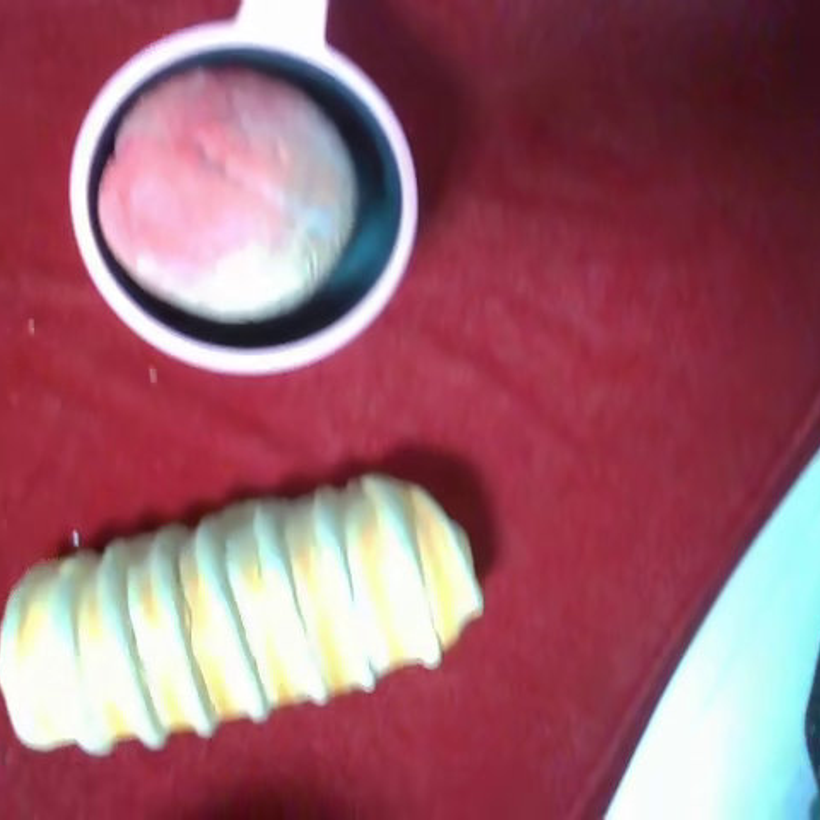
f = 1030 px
> How far is the container near column 388, row 257 from the tool's pointing line, up or down, in the wrist camera image? Use mm.
up: 5 mm
> If the gripper moves 310 mm in the direction it points, is it still short of the container near column 388, row 257, or not?
A. Yes B. No
B. No
